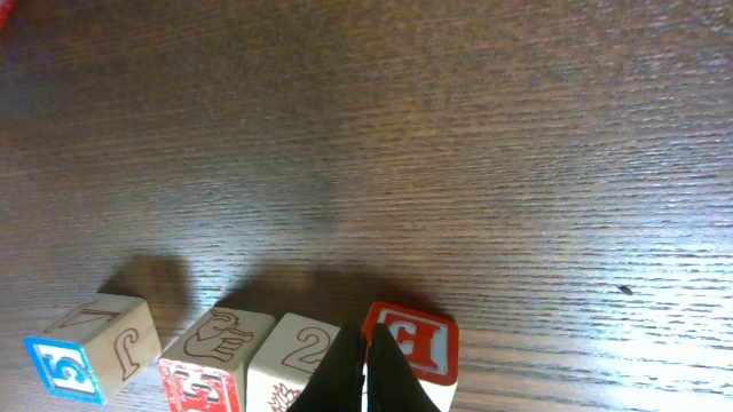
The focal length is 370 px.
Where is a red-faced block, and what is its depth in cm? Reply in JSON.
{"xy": [426, 332], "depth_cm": 11.7}
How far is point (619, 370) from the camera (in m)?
0.12
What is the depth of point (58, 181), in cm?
15.1
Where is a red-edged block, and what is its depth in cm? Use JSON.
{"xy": [199, 387], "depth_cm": 12.4}
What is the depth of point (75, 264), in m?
0.17
